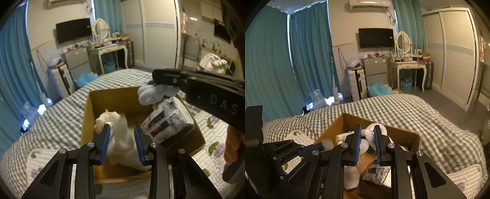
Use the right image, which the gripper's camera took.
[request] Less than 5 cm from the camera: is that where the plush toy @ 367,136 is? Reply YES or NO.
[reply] NO
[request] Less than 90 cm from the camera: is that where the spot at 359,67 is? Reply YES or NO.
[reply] NO
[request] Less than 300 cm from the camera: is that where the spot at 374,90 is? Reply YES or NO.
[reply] YES
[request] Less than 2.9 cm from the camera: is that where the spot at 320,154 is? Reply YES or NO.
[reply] NO
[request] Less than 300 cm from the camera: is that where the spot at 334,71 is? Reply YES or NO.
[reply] YES
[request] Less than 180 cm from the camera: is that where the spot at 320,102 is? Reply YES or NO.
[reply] YES
